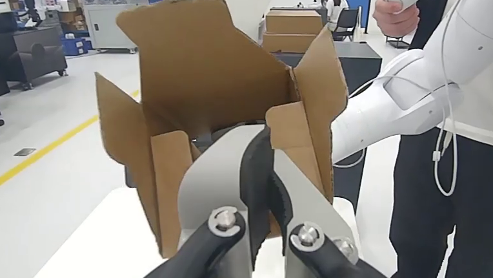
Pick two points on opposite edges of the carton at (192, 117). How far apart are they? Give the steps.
True size ≈ 10.4 cm
Endpoints: (105, 148), (340, 67)
Size in pixels = sqrt((340 - 105)^2 + (148 - 67)^2) = 249 px
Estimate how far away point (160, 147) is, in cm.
14.8
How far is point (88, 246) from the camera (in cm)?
60.8
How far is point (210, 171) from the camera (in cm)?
9.6
